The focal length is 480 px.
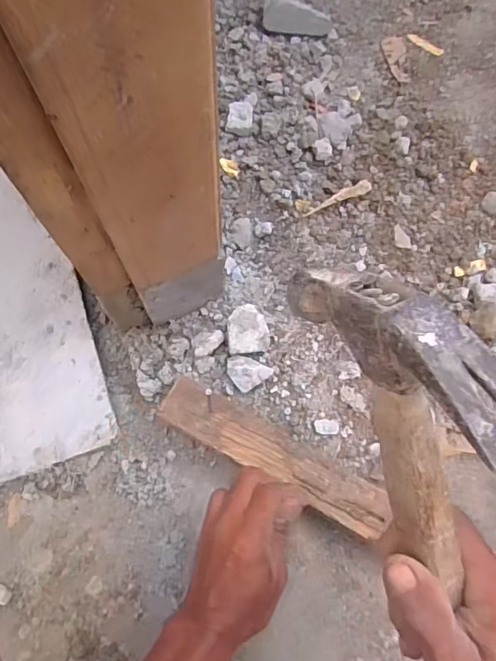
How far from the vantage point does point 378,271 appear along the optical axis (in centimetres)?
61.7

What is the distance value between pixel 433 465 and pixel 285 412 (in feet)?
1.15

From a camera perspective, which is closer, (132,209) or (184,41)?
(184,41)

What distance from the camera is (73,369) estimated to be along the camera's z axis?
1.912 feet

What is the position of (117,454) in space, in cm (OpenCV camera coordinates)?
(-15.5, 14.7, 57.3)

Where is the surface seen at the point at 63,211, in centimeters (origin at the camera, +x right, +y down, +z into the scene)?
(-12.6, -8.1, 33.0)

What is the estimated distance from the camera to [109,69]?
9.11 inches

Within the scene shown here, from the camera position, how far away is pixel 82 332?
58.9 cm

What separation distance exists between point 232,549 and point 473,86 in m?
0.70

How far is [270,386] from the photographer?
0.59 meters

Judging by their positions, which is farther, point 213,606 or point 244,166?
point 244,166

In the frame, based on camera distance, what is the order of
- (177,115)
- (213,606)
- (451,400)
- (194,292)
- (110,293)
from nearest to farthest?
(451,400), (177,115), (213,606), (110,293), (194,292)

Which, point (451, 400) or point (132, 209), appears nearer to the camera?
point (451, 400)

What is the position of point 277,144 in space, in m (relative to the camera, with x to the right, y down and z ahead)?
(0.040, -0.248, 0.647)

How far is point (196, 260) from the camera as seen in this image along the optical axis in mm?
483

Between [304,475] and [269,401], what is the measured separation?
104 millimetres

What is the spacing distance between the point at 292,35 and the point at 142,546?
730 mm

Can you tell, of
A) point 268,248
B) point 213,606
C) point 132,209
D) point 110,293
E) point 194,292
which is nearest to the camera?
point 132,209

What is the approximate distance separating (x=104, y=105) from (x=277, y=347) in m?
0.38

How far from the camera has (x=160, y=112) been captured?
0.27 metres

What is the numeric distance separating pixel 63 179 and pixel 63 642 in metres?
0.51

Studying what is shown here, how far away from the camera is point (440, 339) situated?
184mm

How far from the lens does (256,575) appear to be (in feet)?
1.29
